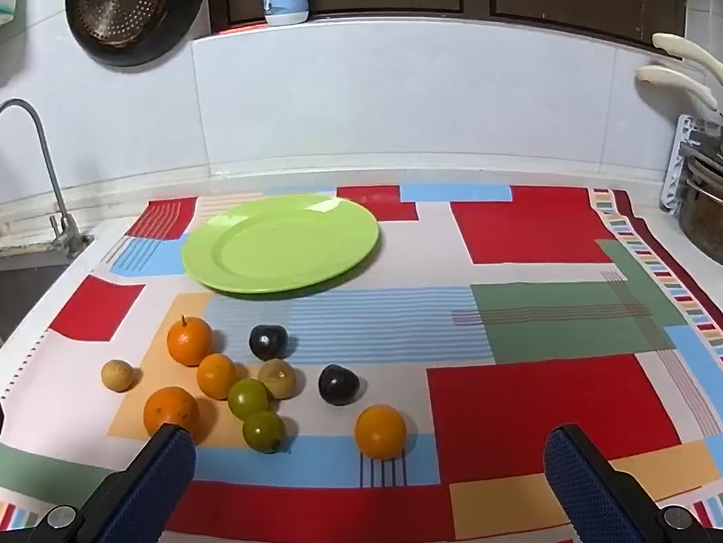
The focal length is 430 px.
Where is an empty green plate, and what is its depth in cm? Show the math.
Location: (280, 242)
Edge pixels: (183, 263), (378, 224)
Size in the image = √((378 - 183)² + (263 - 224)²) = 199 px
Actual size ≈ 21.9 cm
Depth = focal length · actual size / size in the image = 430 · 21.9 / 199 = 47.3 cm
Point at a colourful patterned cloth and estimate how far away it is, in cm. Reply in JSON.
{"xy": [543, 411], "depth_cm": 27.8}
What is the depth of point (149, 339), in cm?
34.8
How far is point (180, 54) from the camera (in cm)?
46.2
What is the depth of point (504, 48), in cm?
46.5
